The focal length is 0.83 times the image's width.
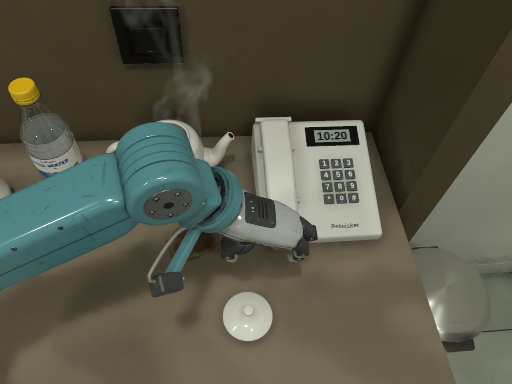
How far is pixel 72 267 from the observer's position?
621 mm

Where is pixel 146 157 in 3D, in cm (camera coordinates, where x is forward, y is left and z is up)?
(33.7, 8.7, 2.7)

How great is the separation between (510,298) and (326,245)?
1.127m

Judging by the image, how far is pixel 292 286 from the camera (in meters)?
0.623

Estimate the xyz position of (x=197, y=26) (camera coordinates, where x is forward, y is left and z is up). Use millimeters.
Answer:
(595, 82, 231)

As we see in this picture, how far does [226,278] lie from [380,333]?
23.0 cm

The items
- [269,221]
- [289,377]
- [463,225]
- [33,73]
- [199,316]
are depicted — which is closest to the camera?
[269,221]

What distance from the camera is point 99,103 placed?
69.2cm

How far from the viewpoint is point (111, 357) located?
1.814ft

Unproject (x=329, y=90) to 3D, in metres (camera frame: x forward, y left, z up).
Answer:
(0.717, -0.124, 0.171)

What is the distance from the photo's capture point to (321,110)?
754mm

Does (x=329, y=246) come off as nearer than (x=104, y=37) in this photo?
No

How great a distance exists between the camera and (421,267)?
1.073 m

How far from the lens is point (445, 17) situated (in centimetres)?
54.5

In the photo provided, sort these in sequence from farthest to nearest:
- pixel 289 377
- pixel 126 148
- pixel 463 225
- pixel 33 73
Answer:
1. pixel 463 225
2. pixel 33 73
3. pixel 289 377
4. pixel 126 148

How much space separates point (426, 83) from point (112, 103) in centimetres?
48.4

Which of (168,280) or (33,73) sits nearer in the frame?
(168,280)

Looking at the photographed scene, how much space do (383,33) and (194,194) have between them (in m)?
0.441

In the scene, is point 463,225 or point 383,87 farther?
point 463,225

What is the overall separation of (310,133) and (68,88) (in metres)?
0.390

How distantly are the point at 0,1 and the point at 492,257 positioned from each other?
4.896 feet

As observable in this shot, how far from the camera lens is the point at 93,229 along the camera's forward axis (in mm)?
350

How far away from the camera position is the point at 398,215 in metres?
0.706
